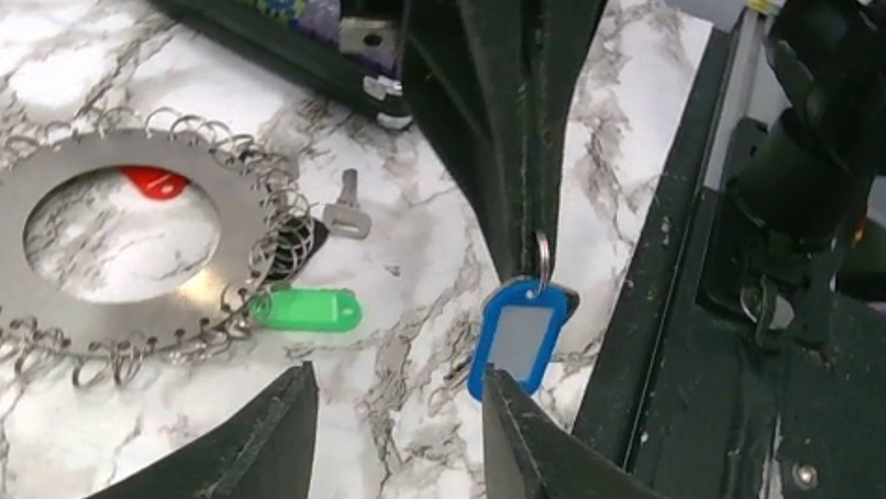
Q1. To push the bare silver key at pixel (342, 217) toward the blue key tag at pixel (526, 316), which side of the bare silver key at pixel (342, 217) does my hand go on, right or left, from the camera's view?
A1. Left.

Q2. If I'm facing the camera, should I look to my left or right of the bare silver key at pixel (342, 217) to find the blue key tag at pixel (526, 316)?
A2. Left.

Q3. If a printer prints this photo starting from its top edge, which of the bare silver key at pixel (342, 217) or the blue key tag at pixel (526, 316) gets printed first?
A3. The bare silver key.

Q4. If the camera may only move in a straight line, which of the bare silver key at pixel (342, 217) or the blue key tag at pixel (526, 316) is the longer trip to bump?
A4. The bare silver key.

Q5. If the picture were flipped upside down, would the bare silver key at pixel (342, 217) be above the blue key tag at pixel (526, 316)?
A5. No.

